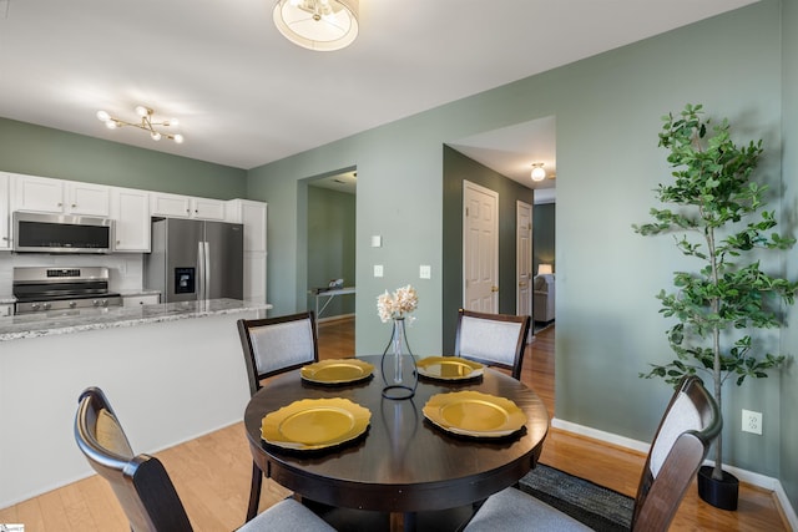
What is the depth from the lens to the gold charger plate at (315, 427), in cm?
105.9
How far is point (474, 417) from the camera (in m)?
1.13
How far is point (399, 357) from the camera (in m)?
1.42
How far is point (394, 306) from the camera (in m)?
1.38
